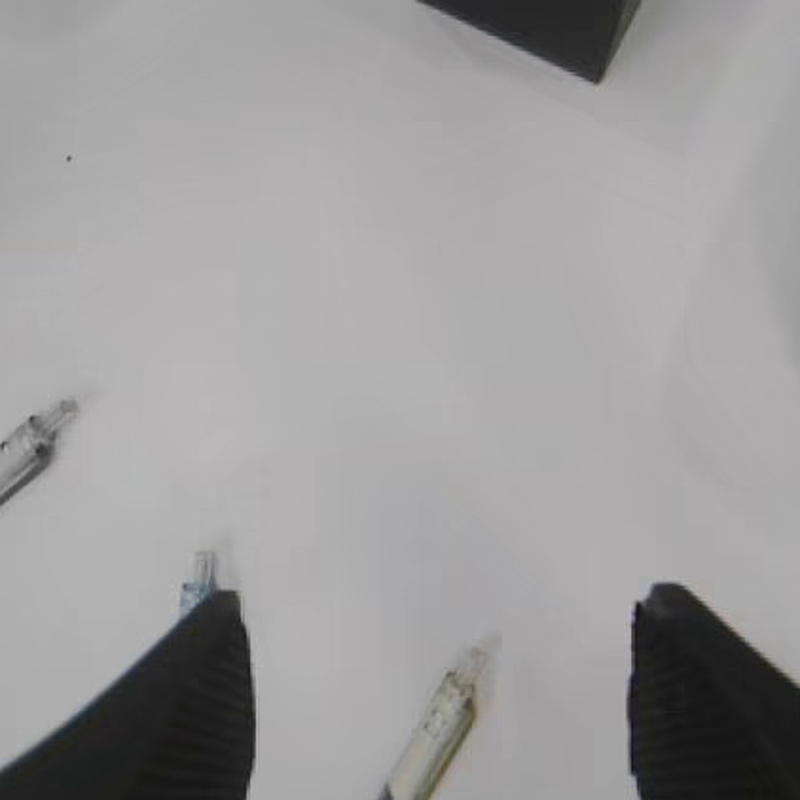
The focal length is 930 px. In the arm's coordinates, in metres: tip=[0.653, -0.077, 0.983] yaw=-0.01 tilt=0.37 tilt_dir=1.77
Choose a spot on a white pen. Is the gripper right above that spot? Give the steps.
White pen: pixel (21, 455)
Going straight down, the gripper lands at: (470, 457)
Error right in the image ≈ -0.149 m
Error up in the image ≈ 0.001 m
Image right, in the arm's axes = (cos(yaw), sin(yaw)) = (cos(-0.01), sin(-0.01)) = (1.000, -0.010)
Image up, in the arm's axes = (-sin(yaw), cos(yaw)) = (0.010, 1.000)
Move = error right * image right + error up * image up = -0.149 * (1.000, -0.010) + 0.001 * (0.010, 1.000) = (-0.149, 0.002) m
Target = tip + move = (0.653, -0.077) + (-0.149, 0.002) = (0.504, -0.075) m
Length of the move = sqrt((-0.149)^2 + 0.002^2) = 0.149 m
Lined up (within 0.02 m)? 0.149 >= 0.02, so no
